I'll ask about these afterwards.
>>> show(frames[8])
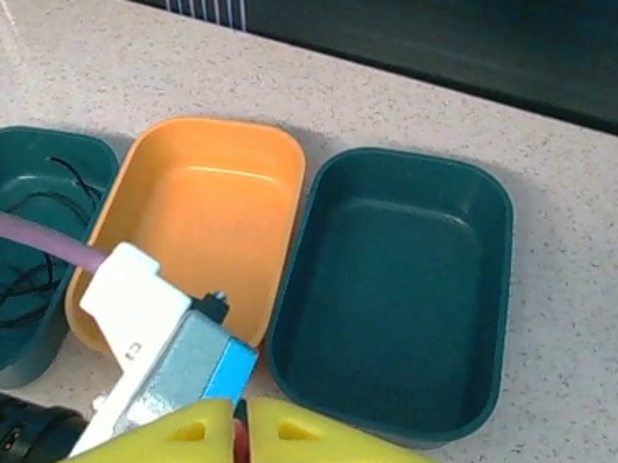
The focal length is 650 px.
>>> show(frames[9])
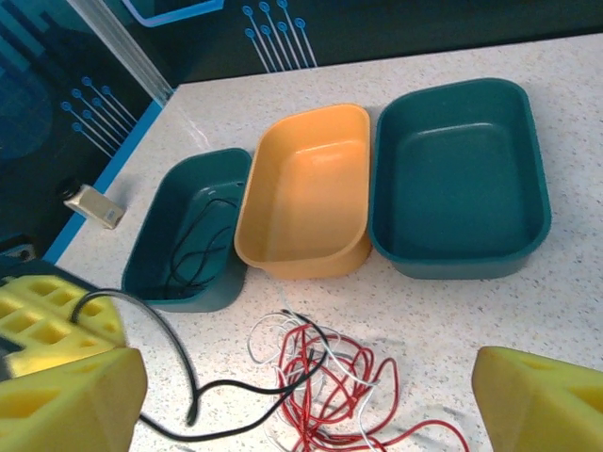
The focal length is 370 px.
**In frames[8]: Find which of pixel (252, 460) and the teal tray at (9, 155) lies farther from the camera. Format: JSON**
{"answer": "teal tray at (9, 155)"}

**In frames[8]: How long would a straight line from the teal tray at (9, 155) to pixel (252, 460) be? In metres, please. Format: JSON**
{"answer_m": 0.626}

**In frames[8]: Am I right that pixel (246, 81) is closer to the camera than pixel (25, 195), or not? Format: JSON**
{"answer": false}

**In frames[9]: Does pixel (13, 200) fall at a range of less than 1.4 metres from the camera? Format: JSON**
{"answer": true}

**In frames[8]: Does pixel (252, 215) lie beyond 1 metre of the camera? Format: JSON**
{"answer": false}

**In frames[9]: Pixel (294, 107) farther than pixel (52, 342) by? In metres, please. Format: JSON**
{"answer_m": 0.503}

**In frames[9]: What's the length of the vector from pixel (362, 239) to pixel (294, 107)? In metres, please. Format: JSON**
{"answer_m": 0.358}

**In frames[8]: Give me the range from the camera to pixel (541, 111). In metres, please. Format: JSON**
{"answer_m": 0.697}

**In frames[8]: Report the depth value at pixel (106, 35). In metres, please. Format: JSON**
{"answer_m": 0.774}

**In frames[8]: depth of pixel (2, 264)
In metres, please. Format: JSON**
{"answer_m": 0.583}

